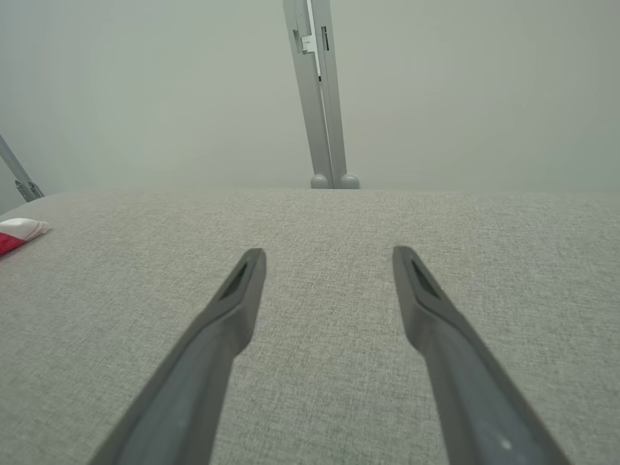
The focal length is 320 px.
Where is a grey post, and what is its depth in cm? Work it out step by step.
Position in the image: (321, 97)
Edge pixels: (299, 97), (338, 91)
Size in the image = √((338 − 299)² + (97 − 91)²) = 39 px
Real size ≈ 7.4 cm
Distance from the camera = focal length × real size / size in the image = 320 × 7.4 / 39 = 60.7 cm
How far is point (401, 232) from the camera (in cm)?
26.1
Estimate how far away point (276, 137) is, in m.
0.663
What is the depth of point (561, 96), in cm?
47.0
